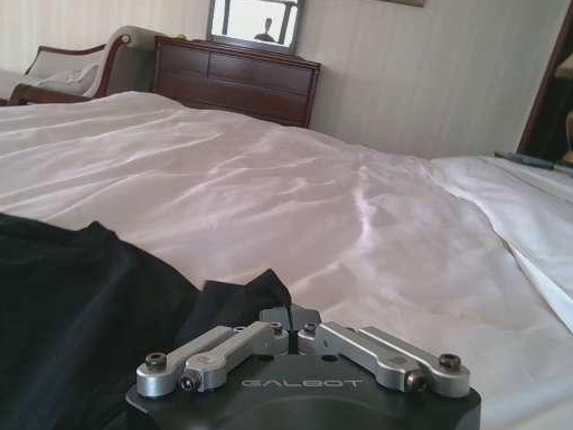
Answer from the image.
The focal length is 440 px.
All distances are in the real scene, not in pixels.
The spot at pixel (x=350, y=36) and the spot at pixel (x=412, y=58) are 0.46 m apart.
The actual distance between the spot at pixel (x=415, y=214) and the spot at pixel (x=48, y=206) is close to 0.56 m.
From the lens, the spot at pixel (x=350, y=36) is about 3.12 m away.
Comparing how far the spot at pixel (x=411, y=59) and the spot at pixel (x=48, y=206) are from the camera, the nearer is the spot at pixel (x=48, y=206).
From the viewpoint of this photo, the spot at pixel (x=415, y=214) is 0.76 m away.
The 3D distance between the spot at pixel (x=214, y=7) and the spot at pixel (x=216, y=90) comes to 0.71 m.
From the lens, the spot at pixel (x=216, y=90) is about 2.90 m away.
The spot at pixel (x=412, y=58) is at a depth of 3.12 m.
